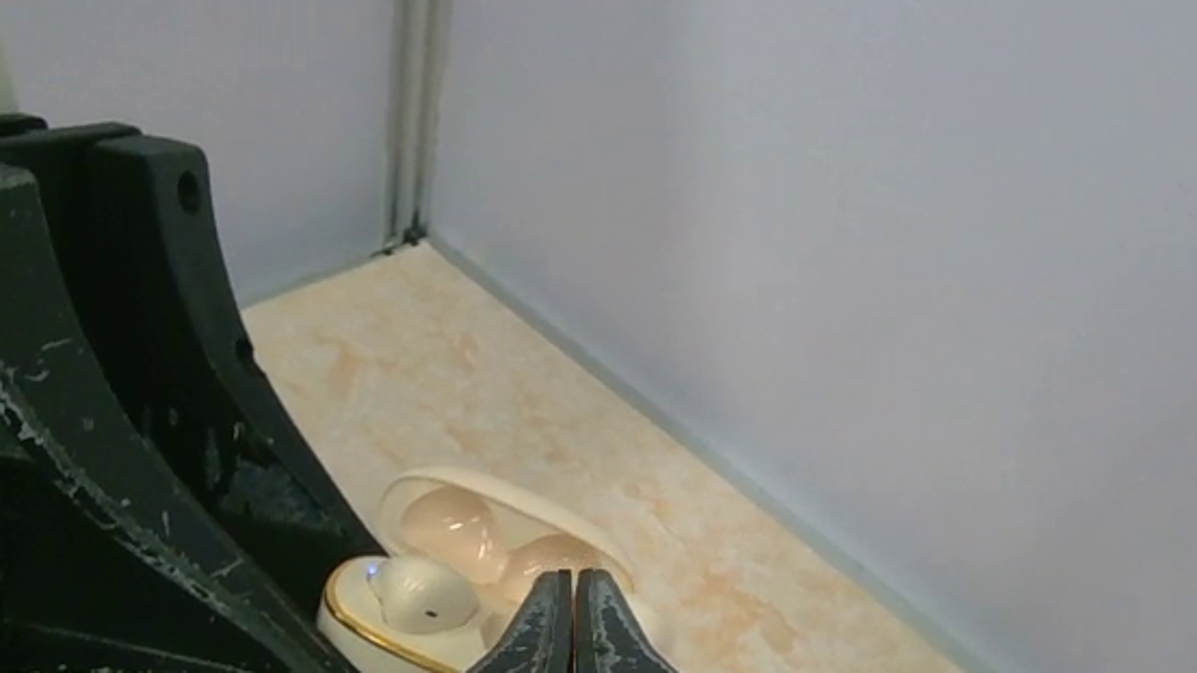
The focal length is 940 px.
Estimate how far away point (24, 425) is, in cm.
12.5
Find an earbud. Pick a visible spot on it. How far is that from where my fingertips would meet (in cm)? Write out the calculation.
Where the fingertips would meet: pixel (577, 592), depth ≈ 14.9 cm
Earbud: pixel (427, 596), depth ≈ 15.9 cm
Forward = object depth − fingertip depth = 15.9 − 14.9 = 1.0 cm
Right of the fingertips ≈ -2.6 cm
Down from the fingertips ≈ 0.2 cm
Straight-line distance = √(forward² + right² + down²) = √(1.0² + (-2.6)² + 0.2²) = 2.8 cm
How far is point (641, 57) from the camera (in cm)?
64.0
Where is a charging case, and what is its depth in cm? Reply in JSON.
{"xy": [457, 516], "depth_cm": 17.5}
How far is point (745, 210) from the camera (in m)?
0.634
